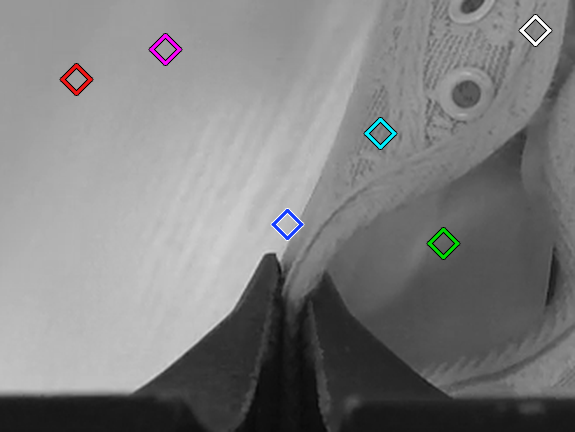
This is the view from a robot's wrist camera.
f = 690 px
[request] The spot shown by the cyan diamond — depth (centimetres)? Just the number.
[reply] 12.9
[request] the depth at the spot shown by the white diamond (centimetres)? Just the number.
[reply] 12.6
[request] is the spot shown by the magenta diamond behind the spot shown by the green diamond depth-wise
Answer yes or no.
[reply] Yes.
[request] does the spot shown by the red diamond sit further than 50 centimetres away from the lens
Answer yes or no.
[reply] No.
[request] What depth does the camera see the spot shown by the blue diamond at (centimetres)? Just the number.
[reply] 21.1
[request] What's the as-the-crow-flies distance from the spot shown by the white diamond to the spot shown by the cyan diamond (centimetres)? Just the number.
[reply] 3.5
